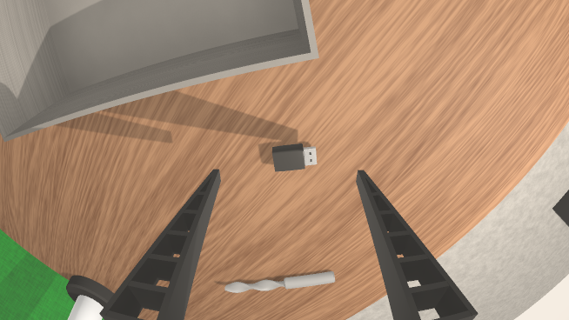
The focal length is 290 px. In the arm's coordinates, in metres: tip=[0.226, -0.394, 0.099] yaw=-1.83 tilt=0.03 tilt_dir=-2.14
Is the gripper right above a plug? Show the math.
Plug: pixel (293, 156)
Where the gripper would land: (287, 154)
Error right in the picture ≈ 0.005 m
Error up in the picture ≈ -0.002 m
Picture right, in the arm's axes = (cos(yaw), sin(yaw)) = (cos(-1.83), sin(-1.83)) = (-0.256, -0.967)
Picture up, in the arm's axes = (-sin(yaw), cos(yaw)) = (0.967, -0.256)
Move = error right · picture right + error up · picture up = 0.005 · (-0.256, -0.967) + (-0.002) · (0.967, -0.256) = (-0.003, -0.004) m
New position = tip + move = (0.226, -0.394) + (-0.003, -0.004) = (0.223, -0.398) m
Length of the move = √((-0.003)² + (-0.004)²) = 0.005 m
Lined up (within 0.02 m)? 0.005 < 0.02, so yes
